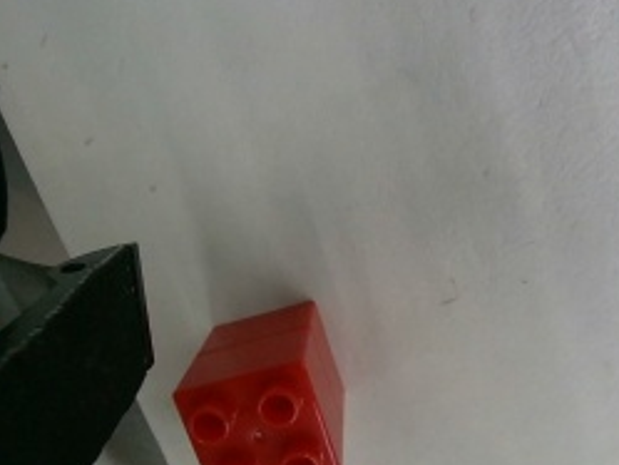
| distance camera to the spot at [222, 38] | 139 mm |
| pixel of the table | [441, 103] |
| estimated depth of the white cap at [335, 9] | white cap not found |
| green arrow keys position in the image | not in this picture |
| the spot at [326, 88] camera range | 141 mm |
